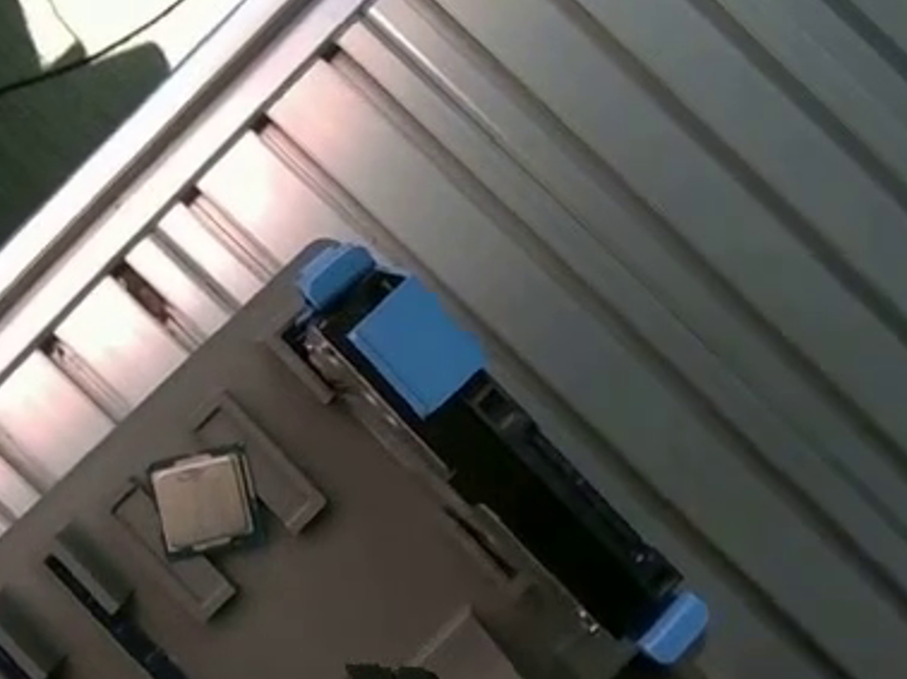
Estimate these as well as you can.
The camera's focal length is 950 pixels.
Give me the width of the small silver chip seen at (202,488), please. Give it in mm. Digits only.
34
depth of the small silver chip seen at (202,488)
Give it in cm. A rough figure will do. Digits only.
35
